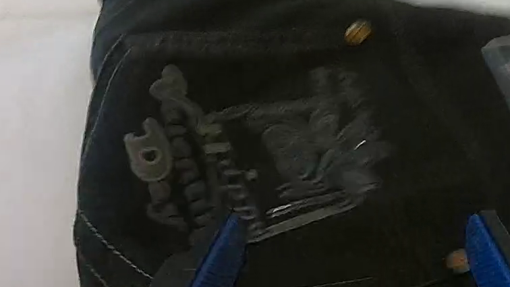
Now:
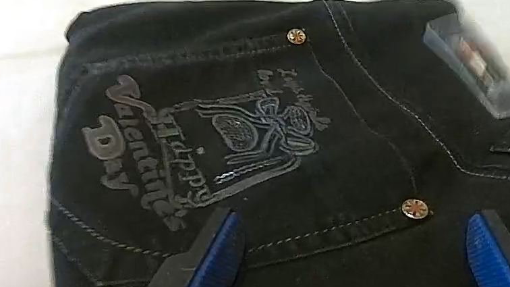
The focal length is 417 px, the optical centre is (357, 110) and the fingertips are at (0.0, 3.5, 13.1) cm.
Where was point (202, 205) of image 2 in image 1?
[253, 241]
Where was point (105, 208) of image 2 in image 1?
[150, 244]
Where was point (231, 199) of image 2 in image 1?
[284, 236]
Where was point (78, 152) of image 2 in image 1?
[118, 164]
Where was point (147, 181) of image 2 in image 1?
[195, 213]
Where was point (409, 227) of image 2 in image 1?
[452, 280]
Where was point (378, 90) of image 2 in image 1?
[436, 114]
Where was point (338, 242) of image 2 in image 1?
out of view
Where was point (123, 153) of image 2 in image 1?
[169, 173]
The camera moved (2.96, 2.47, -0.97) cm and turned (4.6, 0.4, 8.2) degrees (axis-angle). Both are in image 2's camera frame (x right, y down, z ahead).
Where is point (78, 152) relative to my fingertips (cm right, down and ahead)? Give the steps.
In image 1: (118, 164)
Lens distortion: large, but it has little effect on this depth
Corrected for the turn = (118, 164) rotated by (-4.6, -0.4, -8.2) degrees = (123, 233)
Shift in y = 233 - 152 = 81 px
Pixels from centre = 233 - 110 = 123 px
Depth = (focal length * move down - pixels from centre * move ahead) / shift = (417 * 2.47 - 123 * (-0.97)) / 81 = (1029.99 - (-119.31)) / 81 = 1149.3 / 81 = 14.2 cm
Right of the camera: about -11.3 cm
Down from the camera: about 1.7 cm
Offset = (right, down, depth) - fingertips = (-11.3, 1.7, 14.2) - (0.0, 3.5, 13.1) = (-11.3, -1.8, 1.1) cm
Between the fingers? no
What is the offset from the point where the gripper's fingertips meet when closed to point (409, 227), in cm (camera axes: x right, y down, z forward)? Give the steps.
In image 1: (452, 280)
Lens distortion: too large to triangulate
Depth: about 16.7 cm
Right of the camera: about 2.2 cm
Down from the camera: about 4.8 cm
Offset = (right, down, depth) - fingertips = (2.2, 4.8, 16.7) - (0.0, 3.5, 13.1) = (2.2, 1.3, 3.6) cm
Between the fingers? no
